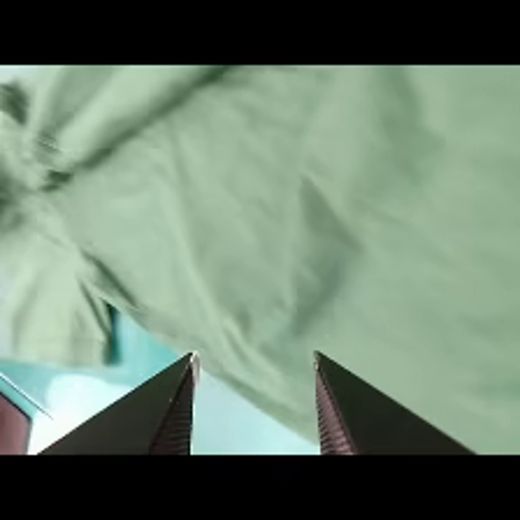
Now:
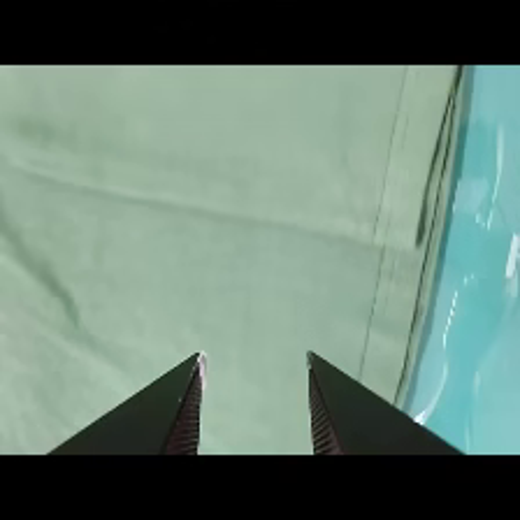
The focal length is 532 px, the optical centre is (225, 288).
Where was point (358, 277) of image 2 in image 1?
out of view
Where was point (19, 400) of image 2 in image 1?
[224, 370]
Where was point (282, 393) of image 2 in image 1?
out of view
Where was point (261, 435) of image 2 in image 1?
out of view
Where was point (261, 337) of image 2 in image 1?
out of view
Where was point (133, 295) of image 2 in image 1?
[391, 314]
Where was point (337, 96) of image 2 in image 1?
out of view
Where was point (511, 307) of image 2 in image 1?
out of view
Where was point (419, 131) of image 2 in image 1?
out of view
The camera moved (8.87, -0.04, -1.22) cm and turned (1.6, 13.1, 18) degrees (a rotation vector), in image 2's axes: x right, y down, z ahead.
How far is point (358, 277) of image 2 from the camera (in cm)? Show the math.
Same point in image 1: out of view, so can't triangulate
Depth ≈ 29.8 cm
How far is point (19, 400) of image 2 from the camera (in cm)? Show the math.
Same point in image 1: (224, 370)
Lens distortion: small
Corrected for the turn = (224, 370) rotated by (-1.6, -13.1, -18) degrees = (131, 403)
Disparity in x = 131 - 19 = 112 px
Pixels from centre = 131 - 225 = -94 px
Depth = (focal length · move right - pixels from centre · move ahead) / disparity = (532 · 8.87 - (-94) · (-1.22)) / 112 = (4718.84 - 114.68) / 112 = 4604.16 / 112 = 41.1 cm
